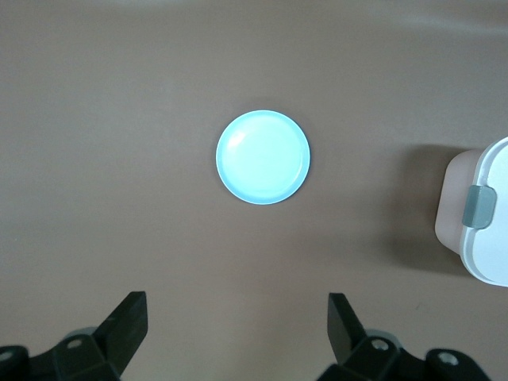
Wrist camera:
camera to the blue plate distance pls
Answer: 61.9 centimeters
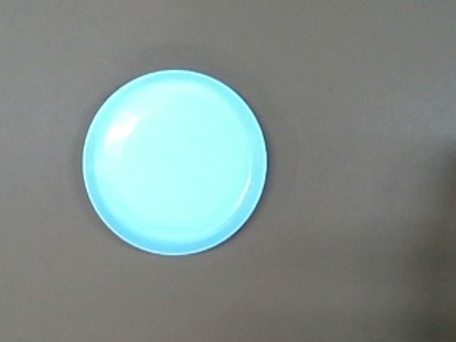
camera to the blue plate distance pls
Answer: 61.8 centimeters
